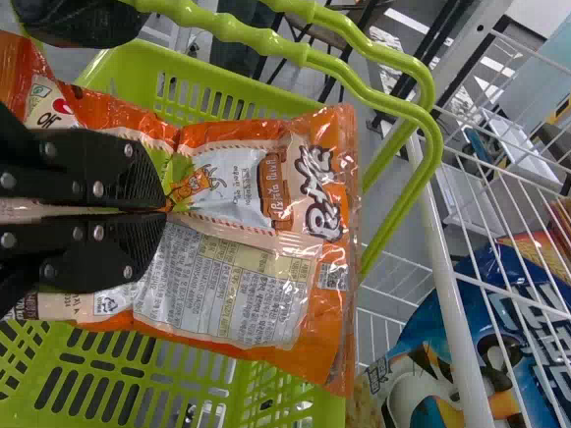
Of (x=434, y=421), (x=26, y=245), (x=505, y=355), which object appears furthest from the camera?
(x=434, y=421)

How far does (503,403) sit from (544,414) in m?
0.029

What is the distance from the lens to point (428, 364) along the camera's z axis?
0.365m

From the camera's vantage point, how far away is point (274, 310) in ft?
0.512

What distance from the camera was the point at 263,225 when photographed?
0.164 m

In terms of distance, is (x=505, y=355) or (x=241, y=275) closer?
(x=241, y=275)

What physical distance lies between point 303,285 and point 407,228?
1842mm

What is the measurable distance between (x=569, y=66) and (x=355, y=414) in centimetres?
228.5

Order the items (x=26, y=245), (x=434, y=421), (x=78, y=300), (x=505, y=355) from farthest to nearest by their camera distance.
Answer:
(x=434, y=421) > (x=505, y=355) > (x=78, y=300) > (x=26, y=245)

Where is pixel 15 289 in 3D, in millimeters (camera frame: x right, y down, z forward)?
(-73, 20, 105)

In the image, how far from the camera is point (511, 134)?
199.1 cm

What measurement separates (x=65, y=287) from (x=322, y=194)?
10.4 centimetres

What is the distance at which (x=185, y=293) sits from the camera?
16.1 cm

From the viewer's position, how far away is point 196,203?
0.165m

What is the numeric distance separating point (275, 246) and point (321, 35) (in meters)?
2.044

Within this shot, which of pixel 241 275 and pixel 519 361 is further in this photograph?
pixel 519 361

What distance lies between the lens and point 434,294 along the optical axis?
1.327ft

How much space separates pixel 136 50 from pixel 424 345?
0.386m

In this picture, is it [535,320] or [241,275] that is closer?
[241,275]

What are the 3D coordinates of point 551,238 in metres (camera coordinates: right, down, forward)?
(0.249, 0.023, 0.353)

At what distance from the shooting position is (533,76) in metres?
2.232

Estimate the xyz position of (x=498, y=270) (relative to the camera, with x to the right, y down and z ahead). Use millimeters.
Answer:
(196, 52, 349)

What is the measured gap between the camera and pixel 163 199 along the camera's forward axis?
160mm
